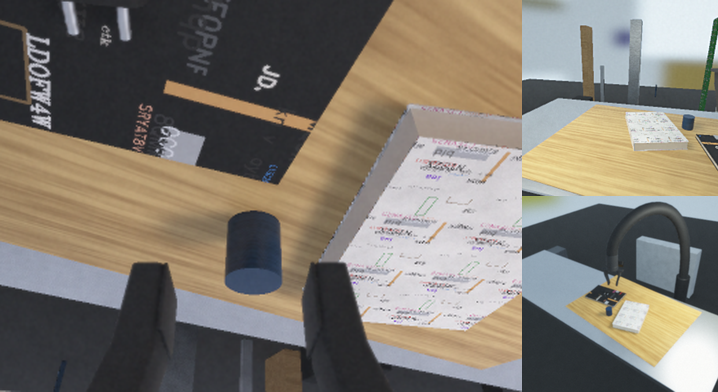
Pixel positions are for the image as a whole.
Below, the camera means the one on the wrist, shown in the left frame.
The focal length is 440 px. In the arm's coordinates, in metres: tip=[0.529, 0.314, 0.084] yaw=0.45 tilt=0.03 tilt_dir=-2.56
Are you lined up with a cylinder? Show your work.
Cylinder: pixel (253, 253)
Where the gripper would land: (246, 71)
Offset right in the image ≈ 0.006 m
Offset up in the image ≈ -0.113 m
Image right, in the arm's axes = (cos(yaw), sin(yaw)) = (cos(0.45), sin(0.45)) = (0.900, 0.435)
Image up, in the arm's axes = (-sin(yaw), cos(yaw)) = (-0.435, 0.900)
Move = offset right × image right + offset up × image up = 0.006 × (0.900, 0.435) + (-0.113) × (-0.435, 0.900) = (0.055, -0.099) m
Target = tip + move = (0.529, 0.314) + (0.055, -0.099) = (0.584, 0.215) m
Length of the move = √(0.055² + (-0.099)²) = 0.113 m
Lined up (within 0.02 m)? 0.113 ≥ 0.02, so no
